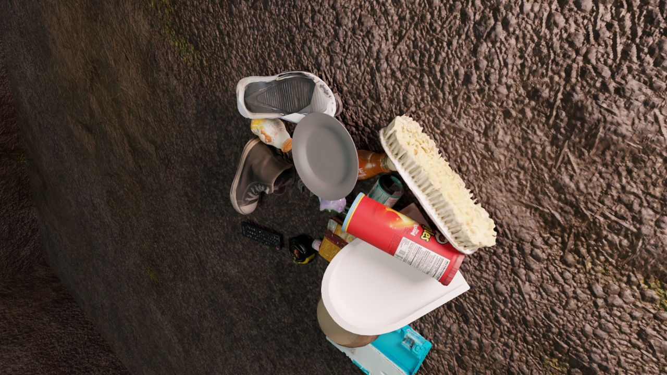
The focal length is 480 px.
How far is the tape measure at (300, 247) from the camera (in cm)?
117.8
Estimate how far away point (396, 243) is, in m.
0.828
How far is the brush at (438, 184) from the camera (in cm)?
82.1
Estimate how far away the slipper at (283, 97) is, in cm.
100.3
